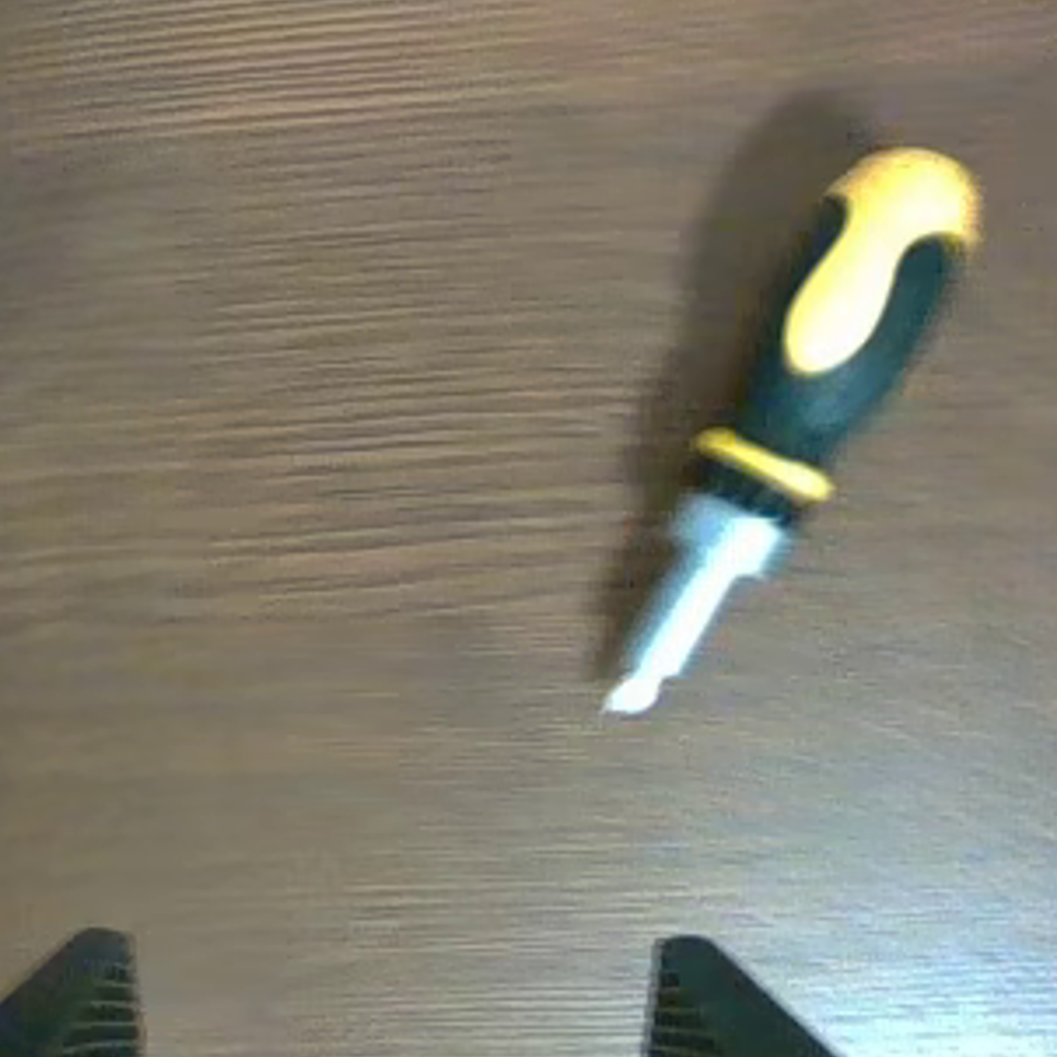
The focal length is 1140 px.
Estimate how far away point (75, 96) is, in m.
0.24
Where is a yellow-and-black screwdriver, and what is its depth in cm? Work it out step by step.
Pixel: (803, 407)
Opposite edges: (637, 712), (937, 150)
Apparent span = √((937 - 637)² + (712 - 150)²) = 637 px
Actual span ≈ 12.4 cm
Depth = focal length · actual span / apparent span = 1140 · 12.4 / 637 = 22.2 cm
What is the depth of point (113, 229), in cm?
24.6
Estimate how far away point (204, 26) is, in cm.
24.3
